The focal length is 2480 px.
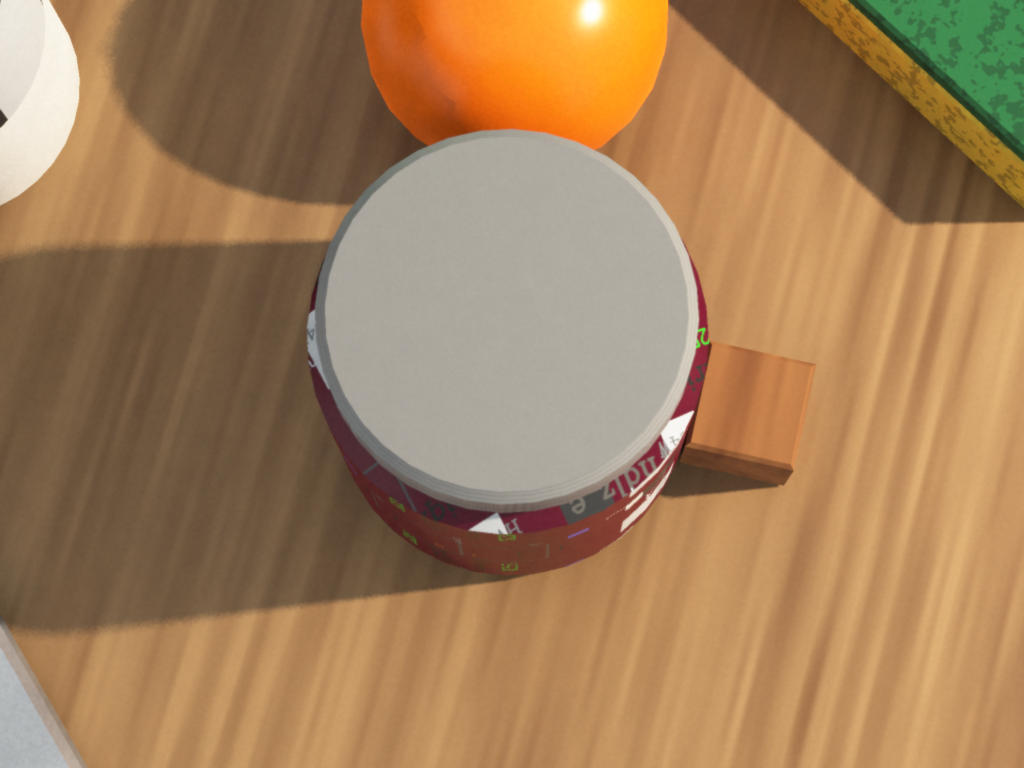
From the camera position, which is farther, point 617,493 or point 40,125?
point 40,125

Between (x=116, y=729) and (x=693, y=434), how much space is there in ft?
0.46

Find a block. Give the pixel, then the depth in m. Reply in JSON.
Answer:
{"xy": [749, 414], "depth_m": 0.519}

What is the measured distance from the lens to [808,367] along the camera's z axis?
1.709 feet

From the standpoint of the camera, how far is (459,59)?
501 millimetres

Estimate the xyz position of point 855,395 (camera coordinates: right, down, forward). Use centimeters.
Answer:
(7.5, 0.3, 54.3)

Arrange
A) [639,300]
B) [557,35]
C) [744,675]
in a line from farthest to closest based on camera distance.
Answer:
[744,675]
[557,35]
[639,300]

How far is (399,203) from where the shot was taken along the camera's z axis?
45.4 centimetres

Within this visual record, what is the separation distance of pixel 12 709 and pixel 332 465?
0.281ft

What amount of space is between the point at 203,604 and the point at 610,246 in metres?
0.14

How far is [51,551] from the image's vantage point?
0.54 m

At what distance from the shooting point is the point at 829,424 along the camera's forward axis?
0.54 m

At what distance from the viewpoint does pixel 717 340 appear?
1.791 ft

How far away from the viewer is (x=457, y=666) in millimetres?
533

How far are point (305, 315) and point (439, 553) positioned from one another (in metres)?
0.07

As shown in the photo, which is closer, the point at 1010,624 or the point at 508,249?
the point at 508,249

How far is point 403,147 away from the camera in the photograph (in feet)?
1.82

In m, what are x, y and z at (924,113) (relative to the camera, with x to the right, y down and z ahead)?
(0.092, -0.060, 0.552)
